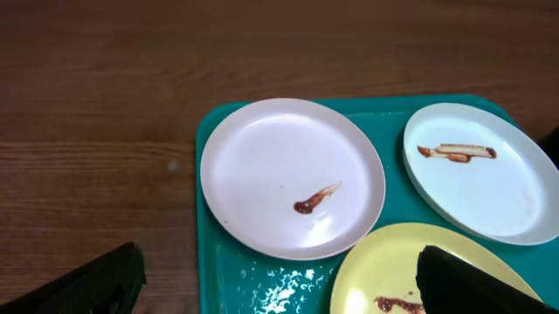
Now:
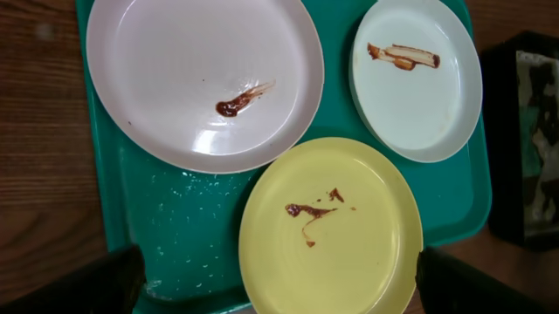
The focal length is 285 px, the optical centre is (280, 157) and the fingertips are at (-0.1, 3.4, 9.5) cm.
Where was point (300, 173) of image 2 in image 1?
[382, 262]
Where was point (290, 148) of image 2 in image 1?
[366, 235]
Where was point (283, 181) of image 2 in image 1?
[366, 271]
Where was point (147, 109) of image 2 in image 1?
[239, 211]
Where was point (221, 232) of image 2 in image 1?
out of view
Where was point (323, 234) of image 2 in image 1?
out of view
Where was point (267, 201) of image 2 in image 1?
[354, 292]
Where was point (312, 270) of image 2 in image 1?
out of view
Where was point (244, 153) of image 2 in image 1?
[323, 244]
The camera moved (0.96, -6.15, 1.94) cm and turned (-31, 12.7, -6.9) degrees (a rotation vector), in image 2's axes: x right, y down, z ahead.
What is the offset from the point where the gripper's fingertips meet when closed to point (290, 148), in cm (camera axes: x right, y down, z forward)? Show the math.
Same point in image 1: (366, 235)
Lens distortion: small
Corrected for the turn = (366, 235) rotated by (31, -12.7, 6.9) degrees = (299, 82)
Shift in y = 82 − 148 = -66 px
Pixels from centre = 82 − 157 = -75 px
Depth = (focal length × move down − pixels from centre × move ahead) ÷ shift = (285 × (-6.15) − (-75) × 1.94) ÷ (-66) = (-1752.75 − (-145.5)) ÷ (-66) = -1607.25 ÷ (-66) = 24.4 cm
Right of the camera = (x − centre x) × depth ÷ focal length = (290 − 280) × 24.4 ÷ 285 = 0.9 cm
Down from the camera = (y − centre y) × depth ÷ focal length = (148 − 157) × 24.4 ÷ 285 = -0.8 cm
Offset = (right, down, depth) − fingertips = (0.9, -0.8, 24.4) − (-0.1, 3.4, 9.5) = (1.0, -4.2, 14.9) cm
Between the fingers? no
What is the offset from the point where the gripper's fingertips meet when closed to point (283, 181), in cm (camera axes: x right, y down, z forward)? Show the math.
Same point in image 1: (366, 271)
Lens distortion: small
Corrected for the turn = (366, 271) rotated by (31, -12.7, 6.9) degrees = (292, 114)
Shift in y = 114 − 181 = -67 px
Pixels from centre = 114 − 157 = -43 px
Depth = (focal length × move down − pixels from centre × move ahead) ÷ shift = (285 × (-6.15) − (-43) × 1.94) ÷ (-67) = (-1752.75 − (-83.42)) ÷ (-67) = -1669.33 ÷ (-67) = 24.9 cm
Right of the camera = (x − centre x) × depth ÷ focal length = (283 − 280) × 24.9 ÷ 285 = 0.3 cm
Down from the camera = (y − centre y) × depth ÷ focal length = (181 − 157) × 24.9 ÷ 285 = 2.1 cm
Offset = (right, down, depth) − fingertips = (0.3, 2.1, 24.9) − (-0.1, 3.4, 9.5) = (0.4, -1.3, 15.4) cm
Between the fingers? no
